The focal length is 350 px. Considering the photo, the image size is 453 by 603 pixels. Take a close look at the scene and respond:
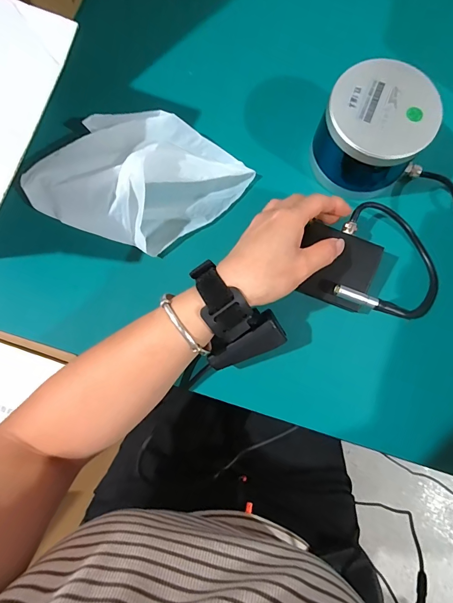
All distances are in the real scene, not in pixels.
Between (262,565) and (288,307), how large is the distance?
0.697 ft

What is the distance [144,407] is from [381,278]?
0.870 ft

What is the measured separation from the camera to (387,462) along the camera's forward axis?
3.352 feet

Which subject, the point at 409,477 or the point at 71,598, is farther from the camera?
the point at 409,477

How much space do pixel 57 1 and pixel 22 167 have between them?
0.619ft

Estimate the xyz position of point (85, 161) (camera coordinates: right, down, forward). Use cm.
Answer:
(-13.3, -13.2, 33.1)

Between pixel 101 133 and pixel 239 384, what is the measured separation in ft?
0.910

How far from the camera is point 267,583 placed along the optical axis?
0.243 meters

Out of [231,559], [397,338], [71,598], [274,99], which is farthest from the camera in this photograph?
[274,99]

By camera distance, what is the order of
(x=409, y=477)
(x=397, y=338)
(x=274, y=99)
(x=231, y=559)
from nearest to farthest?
(x=231, y=559)
(x=397, y=338)
(x=274, y=99)
(x=409, y=477)

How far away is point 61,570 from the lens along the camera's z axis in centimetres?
23.4

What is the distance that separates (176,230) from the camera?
37.9cm

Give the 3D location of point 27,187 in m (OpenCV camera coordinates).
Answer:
(-0.194, -0.111, 0.342)

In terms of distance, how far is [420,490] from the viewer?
3.362 ft

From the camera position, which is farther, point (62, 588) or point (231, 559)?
point (231, 559)

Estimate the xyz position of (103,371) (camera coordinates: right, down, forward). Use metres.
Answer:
(-0.101, 0.058, 0.289)

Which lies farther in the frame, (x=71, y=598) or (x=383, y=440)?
(x=383, y=440)

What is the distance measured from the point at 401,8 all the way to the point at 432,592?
1394mm

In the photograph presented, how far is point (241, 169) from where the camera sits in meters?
0.366

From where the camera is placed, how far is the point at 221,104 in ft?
1.330

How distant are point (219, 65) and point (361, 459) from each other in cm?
104.0

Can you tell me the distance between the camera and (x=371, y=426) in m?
0.338

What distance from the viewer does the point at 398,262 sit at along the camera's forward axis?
1.200 feet
